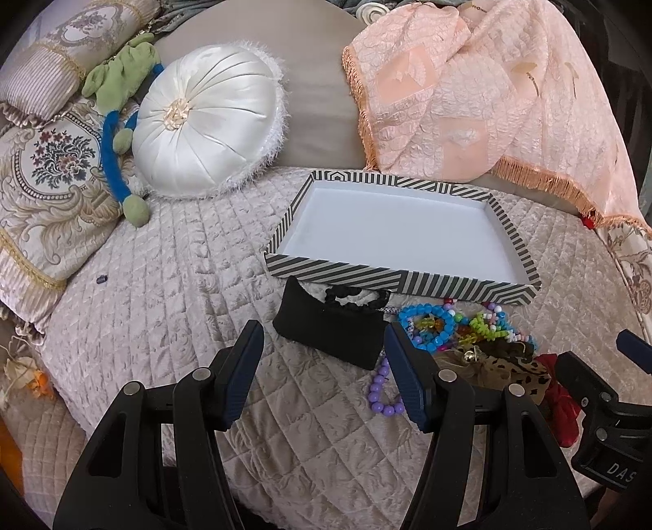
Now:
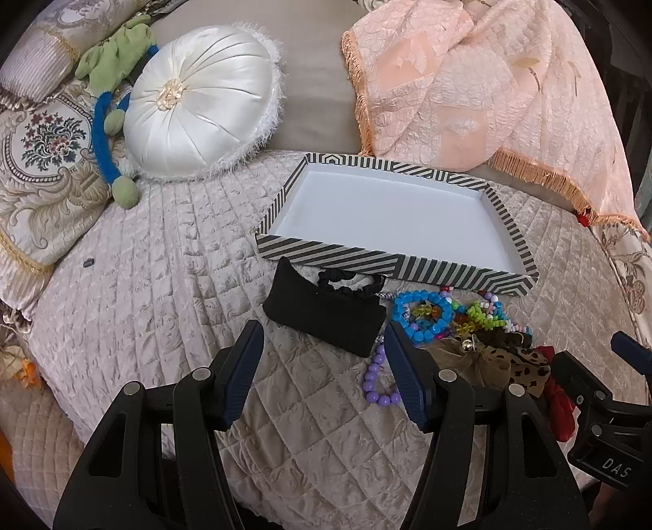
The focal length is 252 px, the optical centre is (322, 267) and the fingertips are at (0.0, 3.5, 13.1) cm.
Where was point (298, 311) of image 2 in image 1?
[306, 327]
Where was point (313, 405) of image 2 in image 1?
[321, 416]
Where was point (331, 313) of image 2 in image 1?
[337, 328]
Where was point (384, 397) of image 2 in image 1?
[389, 407]
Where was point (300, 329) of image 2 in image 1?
[309, 344]
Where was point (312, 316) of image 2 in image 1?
[319, 331]
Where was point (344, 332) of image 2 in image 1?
[350, 346]
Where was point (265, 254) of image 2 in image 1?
[274, 272]
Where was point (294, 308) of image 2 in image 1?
[302, 323]
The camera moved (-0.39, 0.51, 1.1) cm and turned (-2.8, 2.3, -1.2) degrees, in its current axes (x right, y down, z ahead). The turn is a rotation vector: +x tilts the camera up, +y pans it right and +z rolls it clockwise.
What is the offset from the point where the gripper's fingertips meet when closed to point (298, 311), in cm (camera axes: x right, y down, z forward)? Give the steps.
In image 1: (306, 327)
Lens distortion: small
Corrected for the turn = (306, 327) rotated by (2.8, -2.3, 1.2) degrees = (295, 314)
Parallax in x = 295 - 298 = -3 px, too small to triangulate
Depth: about 20.6 cm
Right of the camera = (x - centre x) * depth / focal length = (298 - 322) * 20.6 / 252 = -2.0 cm
Down from the camera = (y - centre y) * depth / focal length = (311 - 267) * 20.6 / 252 = 3.6 cm
Offset = (right, down, depth) - fingertips = (-2.0, 3.6, 20.6) - (0.0, 3.5, 13.1) = (-2.0, 0.1, 7.5) cm
If I closed now, would that point be between the fingertips? no
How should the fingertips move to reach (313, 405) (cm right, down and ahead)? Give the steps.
In image 1: (321, 416)
Lens distortion: too large to triangulate
Depth: about 17.4 cm
Right of the camera: about -0.7 cm
Down from the camera: about 10.7 cm
Offset = (right, down, depth) - fingertips = (-0.7, 10.7, 17.4) - (0.0, 3.5, 13.1) = (-0.7, 7.2, 4.3) cm
If I closed now, would that point be between the fingertips? no
